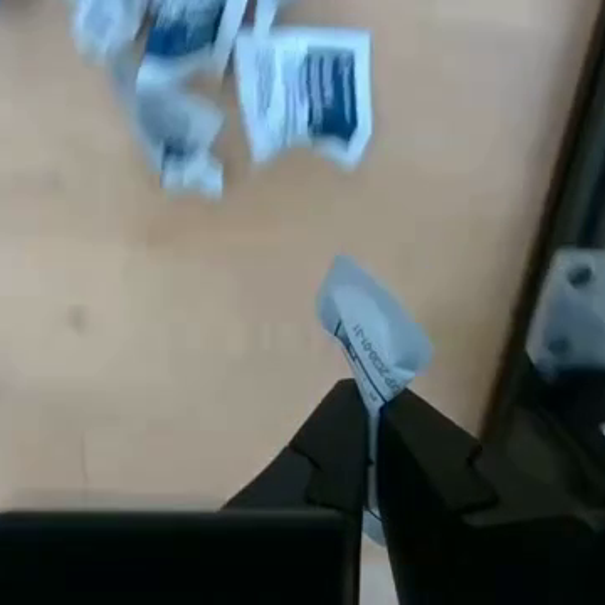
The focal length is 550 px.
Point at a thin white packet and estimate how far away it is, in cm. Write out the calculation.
Pixel: (301, 66)
Edge pixels: (241, 98), (370, 98)
Span in pixels = 370 - 241 = 129 px
Actual span ≈ 4.7 cm
Depth = focal length × actual span / span in pixels = 550 × 4.7 / 129 = 20.0 cm
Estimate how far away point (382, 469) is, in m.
0.088
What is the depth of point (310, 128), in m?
0.195
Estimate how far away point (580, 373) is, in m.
0.241
